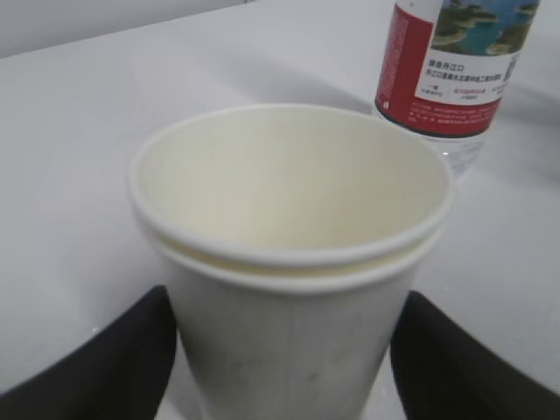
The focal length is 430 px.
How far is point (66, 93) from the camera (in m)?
0.303
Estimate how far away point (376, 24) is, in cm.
45.1
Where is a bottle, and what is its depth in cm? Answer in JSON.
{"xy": [453, 50], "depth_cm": 17.4}
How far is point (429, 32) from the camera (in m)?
0.175
